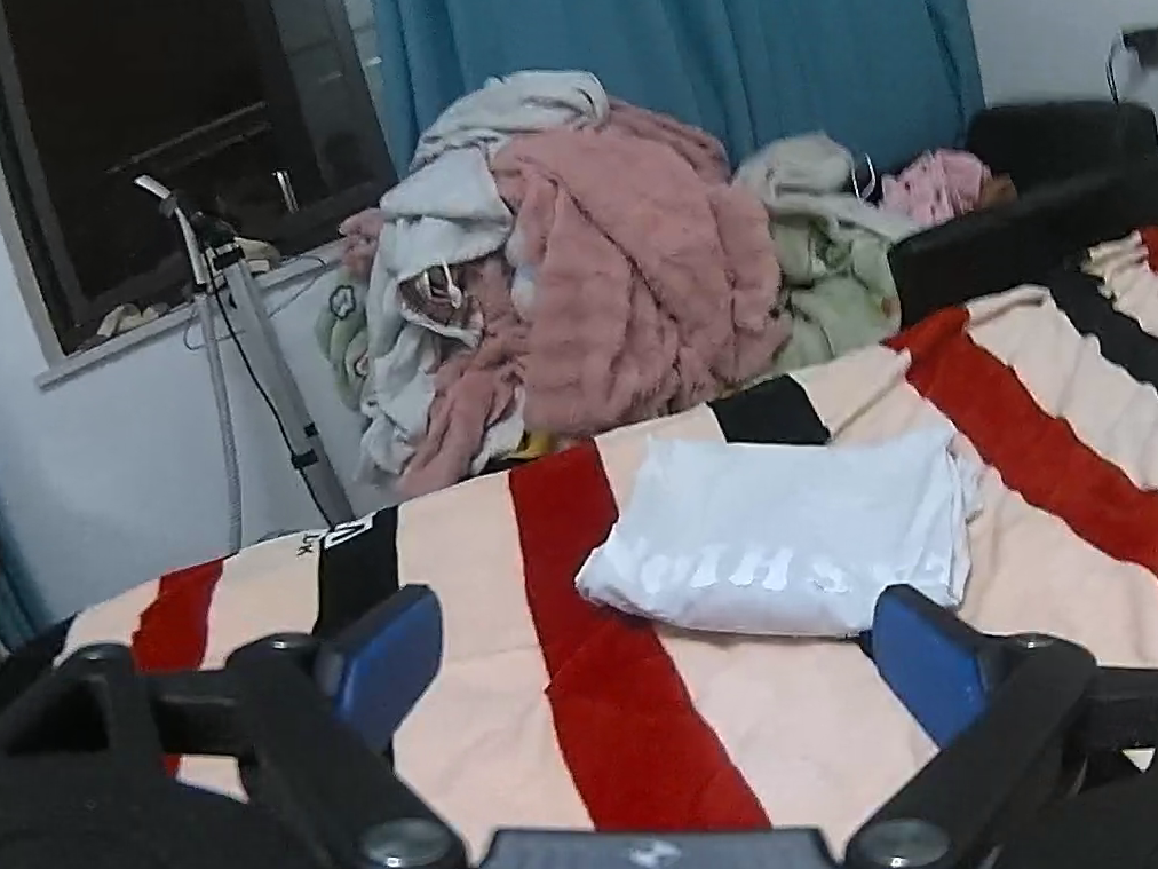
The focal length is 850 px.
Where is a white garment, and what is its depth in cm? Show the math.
Location: (711, 546)
Opposite edges: (600, 546), (966, 526)
Apparent size = sqrt((966 - 600)**2 + (546 - 526)**2) = 367 px
Real size ~ 25.6 cm
Depth = focal length * real size / apparent size = 850 * 25.6 / 367 = 59.3 cm
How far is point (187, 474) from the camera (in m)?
1.74
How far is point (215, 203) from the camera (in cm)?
174.4
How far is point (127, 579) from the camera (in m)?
1.74
